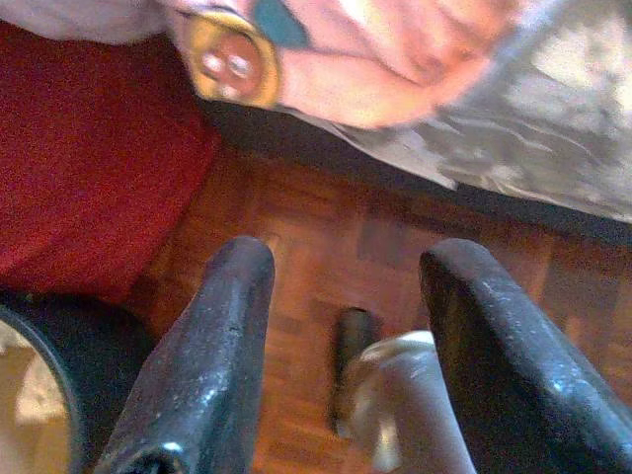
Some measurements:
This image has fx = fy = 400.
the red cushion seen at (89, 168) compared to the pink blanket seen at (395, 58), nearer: pink blanket
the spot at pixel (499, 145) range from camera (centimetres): 38.1
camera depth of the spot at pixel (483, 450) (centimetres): 6.9
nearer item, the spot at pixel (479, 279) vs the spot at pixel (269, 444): spot at pixel (479, 279)
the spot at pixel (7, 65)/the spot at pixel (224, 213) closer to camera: spot at pixel (7, 65)
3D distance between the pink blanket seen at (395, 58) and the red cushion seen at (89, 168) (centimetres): 34.8
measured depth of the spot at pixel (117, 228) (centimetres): 52.5
